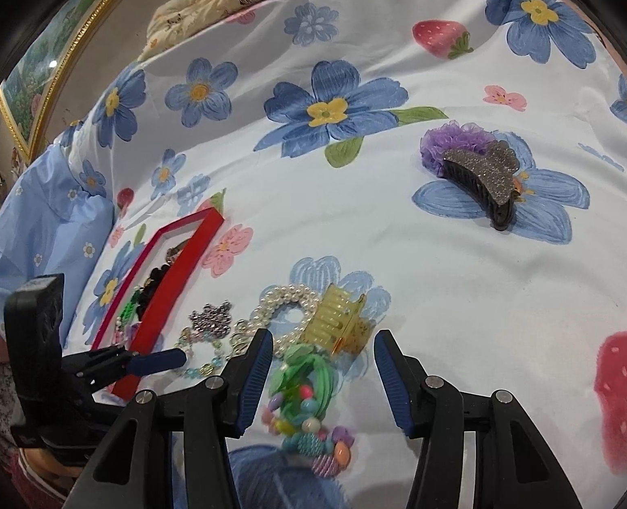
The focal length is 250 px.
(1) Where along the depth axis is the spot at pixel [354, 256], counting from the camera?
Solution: The camera is 0.191 m from the spot at pixel [354, 256].
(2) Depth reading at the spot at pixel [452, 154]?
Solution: It's roughly 0.187 m from the lens.
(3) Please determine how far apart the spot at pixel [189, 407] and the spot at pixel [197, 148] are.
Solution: Looks like 0.581 m.
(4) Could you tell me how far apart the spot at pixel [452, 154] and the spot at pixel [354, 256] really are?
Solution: About 0.132 m, straight-line.
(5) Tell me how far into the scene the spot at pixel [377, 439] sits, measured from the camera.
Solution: It's about 0.100 m away.
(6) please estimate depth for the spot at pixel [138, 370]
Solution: Close to 0.162 m.
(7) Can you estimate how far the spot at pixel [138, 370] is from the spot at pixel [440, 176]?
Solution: Best guess: 0.333 m.
